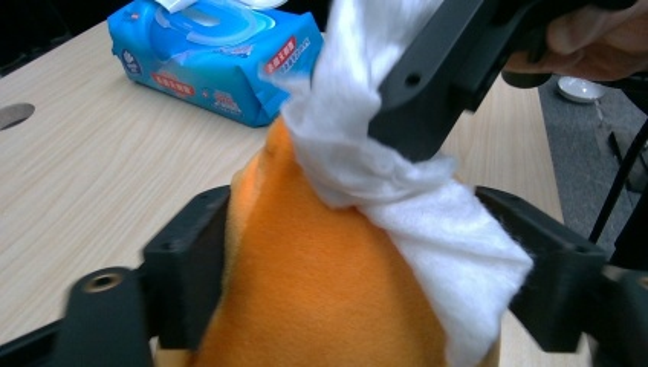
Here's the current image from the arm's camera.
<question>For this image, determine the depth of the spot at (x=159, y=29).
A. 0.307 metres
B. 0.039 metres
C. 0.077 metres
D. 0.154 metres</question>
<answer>A. 0.307 metres</answer>
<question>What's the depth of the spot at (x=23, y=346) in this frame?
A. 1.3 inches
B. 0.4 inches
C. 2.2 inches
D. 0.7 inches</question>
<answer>C. 2.2 inches</answer>
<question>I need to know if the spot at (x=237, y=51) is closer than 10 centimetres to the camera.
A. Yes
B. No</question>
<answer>B. No</answer>
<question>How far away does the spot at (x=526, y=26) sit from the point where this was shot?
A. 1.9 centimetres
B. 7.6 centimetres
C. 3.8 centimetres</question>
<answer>B. 7.6 centimetres</answer>
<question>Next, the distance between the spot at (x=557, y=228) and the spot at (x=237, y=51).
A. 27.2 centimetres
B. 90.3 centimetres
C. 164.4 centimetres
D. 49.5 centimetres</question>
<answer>A. 27.2 centimetres</answer>
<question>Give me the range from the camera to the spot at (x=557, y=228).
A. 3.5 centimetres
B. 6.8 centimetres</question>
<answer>B. 6.8 centimetres</answer>
